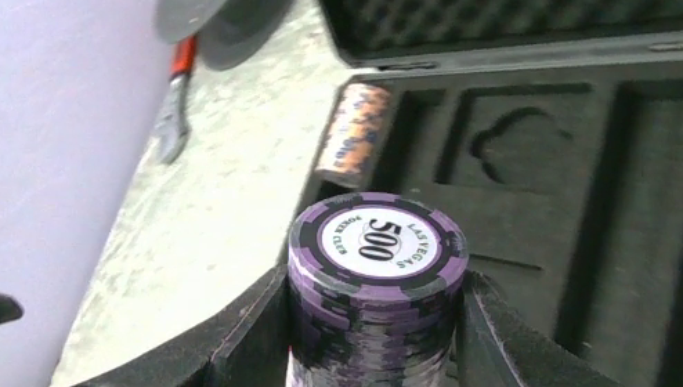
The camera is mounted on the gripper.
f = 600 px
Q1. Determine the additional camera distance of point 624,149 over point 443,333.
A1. 18.3 cm

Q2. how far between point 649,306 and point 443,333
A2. 17.3 cm

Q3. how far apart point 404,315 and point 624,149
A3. 24.2 cm

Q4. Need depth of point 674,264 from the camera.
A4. 25.6 cm

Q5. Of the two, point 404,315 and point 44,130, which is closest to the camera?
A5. Point 404,315

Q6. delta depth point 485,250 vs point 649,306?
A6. 7.0 cm

